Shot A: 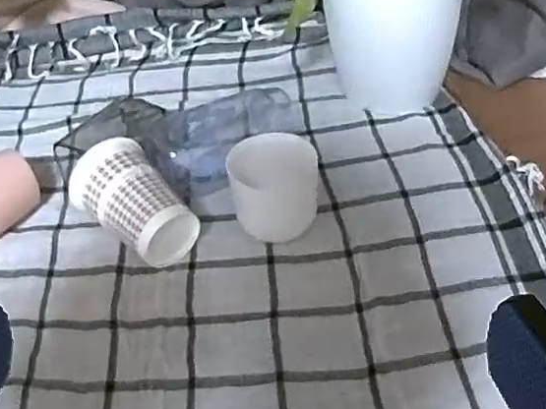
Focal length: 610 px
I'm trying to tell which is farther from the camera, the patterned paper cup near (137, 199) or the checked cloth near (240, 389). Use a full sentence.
Checking the patterned paper cup near (137, 199) against the checked cloth near (240, 389), the farther from the camera turns out to be the patterned paper cup.
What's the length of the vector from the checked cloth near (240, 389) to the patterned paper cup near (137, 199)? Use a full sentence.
The distance of the checked cloth near (240, 389) from the patterned paper cup near (137, 199) is about 15.7 centimetres.
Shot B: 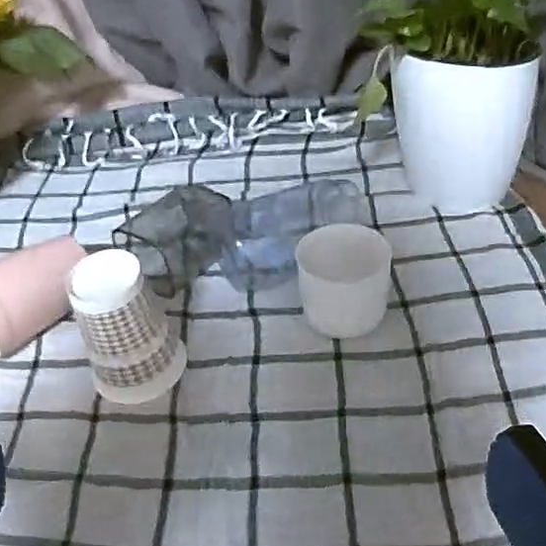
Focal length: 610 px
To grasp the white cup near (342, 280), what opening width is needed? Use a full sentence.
The physical width of the white cup near (342, 280) comes out to 6.5 centimetres.
